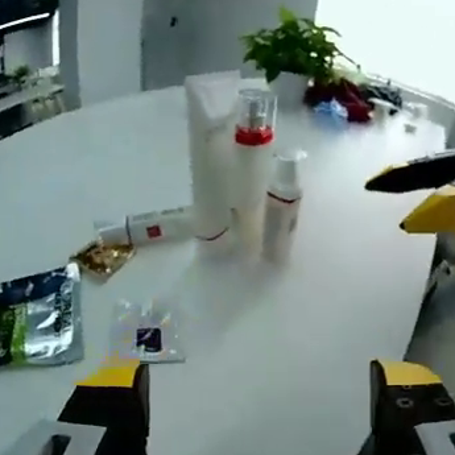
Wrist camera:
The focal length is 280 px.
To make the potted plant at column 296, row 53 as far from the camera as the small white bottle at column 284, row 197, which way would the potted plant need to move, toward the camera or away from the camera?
toward the camera
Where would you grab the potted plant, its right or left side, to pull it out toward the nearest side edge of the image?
right
